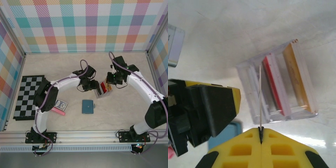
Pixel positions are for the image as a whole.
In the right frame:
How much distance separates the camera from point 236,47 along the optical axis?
0.885 feet

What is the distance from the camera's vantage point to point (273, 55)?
182mm

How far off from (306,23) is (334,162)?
0.24 meters

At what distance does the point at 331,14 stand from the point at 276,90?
5.78 inches

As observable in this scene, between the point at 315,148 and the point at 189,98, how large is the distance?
221mm

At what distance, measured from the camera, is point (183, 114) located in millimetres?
135

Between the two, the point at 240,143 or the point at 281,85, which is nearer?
the point at 240,143

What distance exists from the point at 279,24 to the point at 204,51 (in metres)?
0.17

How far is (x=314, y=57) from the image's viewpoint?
8.59 inches

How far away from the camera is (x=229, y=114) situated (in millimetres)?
165

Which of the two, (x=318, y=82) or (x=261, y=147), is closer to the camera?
(x=261, y=147)

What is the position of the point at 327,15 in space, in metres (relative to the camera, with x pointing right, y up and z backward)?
(0.116, 0.105, -0.205)

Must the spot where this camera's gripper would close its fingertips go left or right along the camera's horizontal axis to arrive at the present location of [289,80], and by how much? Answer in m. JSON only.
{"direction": "right", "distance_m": 0.060}

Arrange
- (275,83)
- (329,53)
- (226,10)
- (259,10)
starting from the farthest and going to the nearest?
(226,10), (259,10), (329,53), (275,83)

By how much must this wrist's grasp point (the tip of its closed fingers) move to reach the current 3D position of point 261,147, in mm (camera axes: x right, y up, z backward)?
(-2, 5, 27)

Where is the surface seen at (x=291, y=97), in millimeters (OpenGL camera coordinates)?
(70, -23, -240)

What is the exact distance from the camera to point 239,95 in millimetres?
188

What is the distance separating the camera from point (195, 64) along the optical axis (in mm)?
314

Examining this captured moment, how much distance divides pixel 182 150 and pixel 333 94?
21.9cm

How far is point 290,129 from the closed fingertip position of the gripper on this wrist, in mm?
175

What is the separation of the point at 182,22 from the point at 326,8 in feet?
0.96

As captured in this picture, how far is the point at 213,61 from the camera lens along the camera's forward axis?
0.29 m

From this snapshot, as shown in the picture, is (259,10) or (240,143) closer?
(240,143)

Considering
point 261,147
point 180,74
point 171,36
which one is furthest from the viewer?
point 180,74

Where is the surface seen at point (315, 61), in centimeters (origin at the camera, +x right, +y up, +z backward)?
(10.4, 3.7, -21.8)

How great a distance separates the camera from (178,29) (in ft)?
0.50

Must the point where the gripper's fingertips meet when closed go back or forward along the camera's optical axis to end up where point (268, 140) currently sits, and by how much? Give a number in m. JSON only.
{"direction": "back", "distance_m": 0.020}
